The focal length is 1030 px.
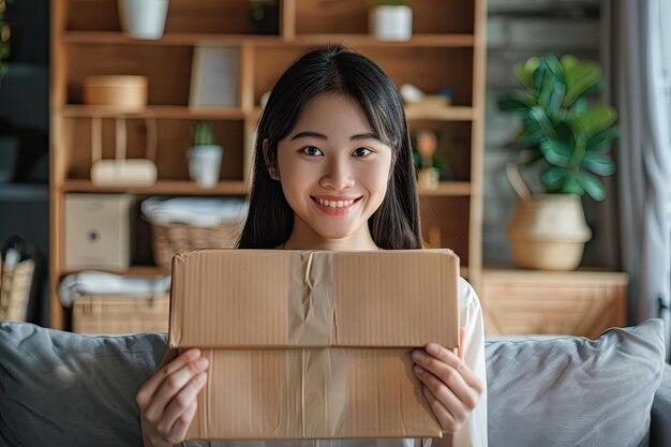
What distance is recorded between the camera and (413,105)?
432cm

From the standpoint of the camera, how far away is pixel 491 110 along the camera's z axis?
4.64 m

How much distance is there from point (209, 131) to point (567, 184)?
60.9 inches

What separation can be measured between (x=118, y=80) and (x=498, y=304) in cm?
182

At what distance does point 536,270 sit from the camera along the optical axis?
14.0ft

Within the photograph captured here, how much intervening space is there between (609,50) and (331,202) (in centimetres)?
317

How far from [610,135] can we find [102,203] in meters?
2.11

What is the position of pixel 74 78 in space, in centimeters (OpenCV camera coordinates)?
(-116, -65, 461)

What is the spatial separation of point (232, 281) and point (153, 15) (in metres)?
3.18

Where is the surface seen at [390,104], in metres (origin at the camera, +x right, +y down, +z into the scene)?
(0.09, -0.19, 1.66)

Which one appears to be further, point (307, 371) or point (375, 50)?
point (375, 50)

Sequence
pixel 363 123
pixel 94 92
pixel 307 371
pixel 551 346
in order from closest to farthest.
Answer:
pixel 307 371, pixel 363 123, pixel 551 346, pixel 94 92

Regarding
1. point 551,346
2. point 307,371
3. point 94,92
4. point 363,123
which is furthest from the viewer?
point 94,92

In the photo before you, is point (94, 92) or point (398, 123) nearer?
point (398, 123)

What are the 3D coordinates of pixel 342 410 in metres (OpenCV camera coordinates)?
(0.01, 0.24, 1.31)

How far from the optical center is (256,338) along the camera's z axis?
130 cm

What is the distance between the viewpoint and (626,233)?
4.23 metres

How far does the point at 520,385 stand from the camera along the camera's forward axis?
1.82 metres

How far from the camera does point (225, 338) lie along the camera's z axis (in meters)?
1.29

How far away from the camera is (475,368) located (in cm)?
156

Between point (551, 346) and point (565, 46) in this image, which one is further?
point (565, 46)

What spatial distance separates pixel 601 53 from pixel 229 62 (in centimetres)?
162

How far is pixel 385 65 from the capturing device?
455 cm
